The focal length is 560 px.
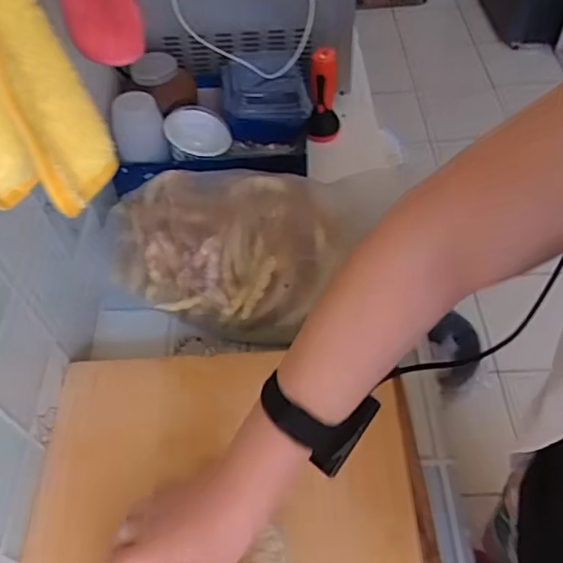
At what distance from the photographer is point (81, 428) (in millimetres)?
578

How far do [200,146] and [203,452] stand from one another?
0.421m

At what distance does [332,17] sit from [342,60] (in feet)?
0.254

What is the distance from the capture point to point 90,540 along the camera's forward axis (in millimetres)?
530

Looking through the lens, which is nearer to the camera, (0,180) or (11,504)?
(0,180)

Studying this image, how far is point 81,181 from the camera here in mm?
389

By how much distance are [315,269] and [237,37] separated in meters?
0.452

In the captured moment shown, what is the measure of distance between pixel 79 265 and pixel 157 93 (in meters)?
0.290

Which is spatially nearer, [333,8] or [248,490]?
[248,490]

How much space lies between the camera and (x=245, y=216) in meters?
0.655

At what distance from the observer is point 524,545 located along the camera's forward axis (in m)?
0.464

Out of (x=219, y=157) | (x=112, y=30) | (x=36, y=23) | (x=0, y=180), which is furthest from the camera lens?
(x=219, y=157)

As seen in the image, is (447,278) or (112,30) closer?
(447,278)

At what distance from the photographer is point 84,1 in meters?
0.468

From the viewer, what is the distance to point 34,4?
12.49 inches

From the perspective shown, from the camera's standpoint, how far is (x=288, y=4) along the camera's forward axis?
81.9 centimetres

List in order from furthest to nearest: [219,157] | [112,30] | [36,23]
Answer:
[219,157]
[112,30]
[36,23]

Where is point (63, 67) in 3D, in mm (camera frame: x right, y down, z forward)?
(-141, -138, 350)

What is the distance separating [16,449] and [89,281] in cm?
24.4

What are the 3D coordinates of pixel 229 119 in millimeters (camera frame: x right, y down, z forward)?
(-76, -238, 808)

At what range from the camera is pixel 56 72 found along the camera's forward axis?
1.139 ft

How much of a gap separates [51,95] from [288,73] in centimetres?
53.6

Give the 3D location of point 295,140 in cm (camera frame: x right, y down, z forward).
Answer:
(2.1, -21.4, 83.6)
